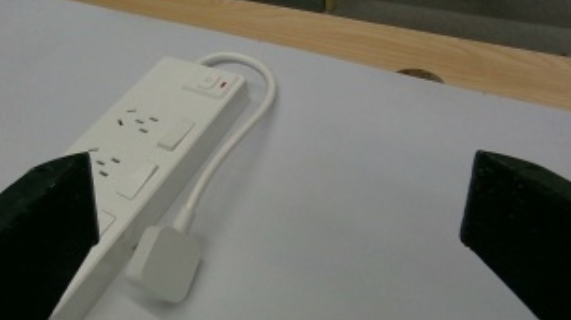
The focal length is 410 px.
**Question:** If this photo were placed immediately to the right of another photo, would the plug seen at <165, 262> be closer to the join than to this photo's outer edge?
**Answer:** yes

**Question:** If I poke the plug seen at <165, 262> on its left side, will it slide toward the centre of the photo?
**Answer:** yes

